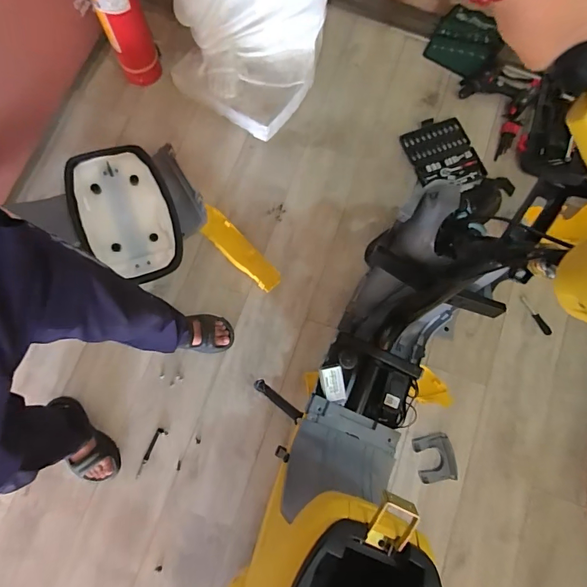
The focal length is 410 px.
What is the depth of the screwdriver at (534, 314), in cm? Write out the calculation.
Edge pixels: (521, 295), (550, 335)
True size parallel to the image plane ~ 15.7 cm
Size in pixels = sqrt((550 - 521)**2 + (335 - 295)**2) = 49 px
Depth = focal length * true size / size in pixels = 410 * 15.7 / 49 = 131.4 cm
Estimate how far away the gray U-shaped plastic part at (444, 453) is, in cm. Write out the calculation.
Edge pixels: (431, 433), (441, 481)
True size parallel to the image plane ~ 14.4 cm
Size in pixels = sqrt((441 - 431)**2 + (481 - 433)**2) = 49 px
Depth = focal length * true size / size in pixels = 410 * 14.4 / 49 = 120.5 cm
